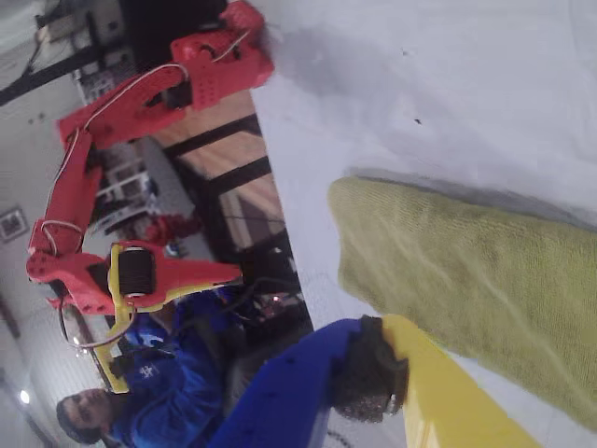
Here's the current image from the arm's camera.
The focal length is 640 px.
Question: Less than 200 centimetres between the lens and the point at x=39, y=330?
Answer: No

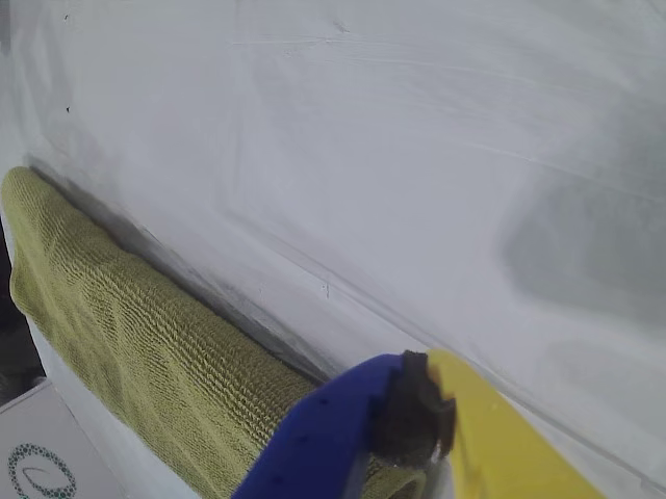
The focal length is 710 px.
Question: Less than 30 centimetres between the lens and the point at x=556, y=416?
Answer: Yes

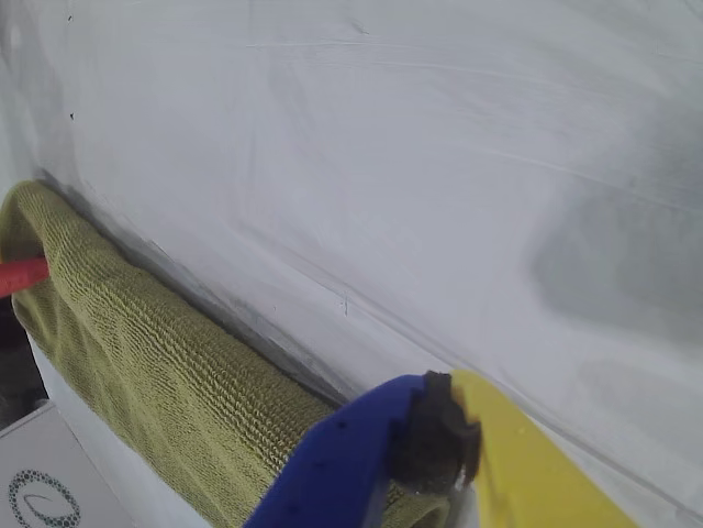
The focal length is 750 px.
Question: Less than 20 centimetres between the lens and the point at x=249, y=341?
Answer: No

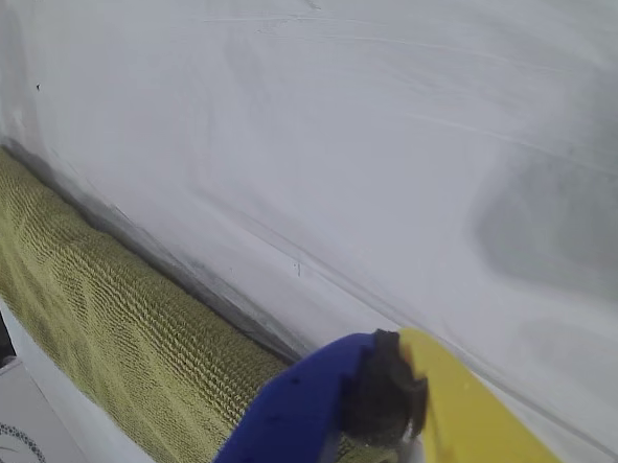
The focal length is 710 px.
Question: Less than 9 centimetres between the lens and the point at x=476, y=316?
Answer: No

